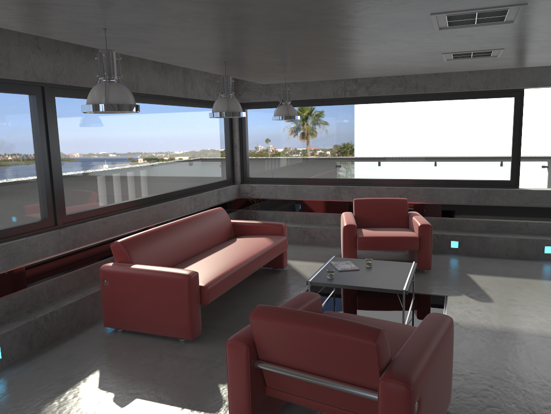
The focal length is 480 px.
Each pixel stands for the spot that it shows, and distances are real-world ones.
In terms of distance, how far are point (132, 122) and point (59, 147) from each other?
133 cm

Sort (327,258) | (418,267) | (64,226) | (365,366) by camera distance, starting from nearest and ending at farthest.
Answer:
(365,366) → (64,226) → (418,267) → (327,258)

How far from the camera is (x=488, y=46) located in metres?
4.39

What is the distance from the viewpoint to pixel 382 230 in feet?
22.1

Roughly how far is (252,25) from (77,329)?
3448 millimetres

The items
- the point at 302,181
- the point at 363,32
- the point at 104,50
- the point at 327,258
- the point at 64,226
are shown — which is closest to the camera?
the point at 104,50

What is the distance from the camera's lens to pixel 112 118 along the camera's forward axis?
231 inches

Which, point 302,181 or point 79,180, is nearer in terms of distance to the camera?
point 79,180

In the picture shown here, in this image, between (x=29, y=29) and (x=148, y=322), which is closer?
(x=29, y=29)

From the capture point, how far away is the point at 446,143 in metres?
7.66

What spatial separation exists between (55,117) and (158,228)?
1.57 metres

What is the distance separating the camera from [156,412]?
11.0 ft

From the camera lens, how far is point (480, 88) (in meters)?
7.19

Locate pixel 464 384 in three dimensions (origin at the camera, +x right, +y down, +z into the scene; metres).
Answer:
(1.42, 1.34, 3.60)

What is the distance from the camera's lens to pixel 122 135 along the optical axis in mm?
6046

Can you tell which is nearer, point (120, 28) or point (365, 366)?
point (365, 366)

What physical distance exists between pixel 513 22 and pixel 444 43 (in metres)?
0.81

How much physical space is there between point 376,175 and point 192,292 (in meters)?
4.72

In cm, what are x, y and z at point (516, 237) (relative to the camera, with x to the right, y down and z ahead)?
(353, 45, 697)

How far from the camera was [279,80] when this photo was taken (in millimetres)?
6831

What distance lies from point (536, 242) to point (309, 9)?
221 inches

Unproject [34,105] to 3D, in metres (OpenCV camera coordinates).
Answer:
(-2.41, -1.01, 4.77)

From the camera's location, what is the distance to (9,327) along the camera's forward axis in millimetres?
4141
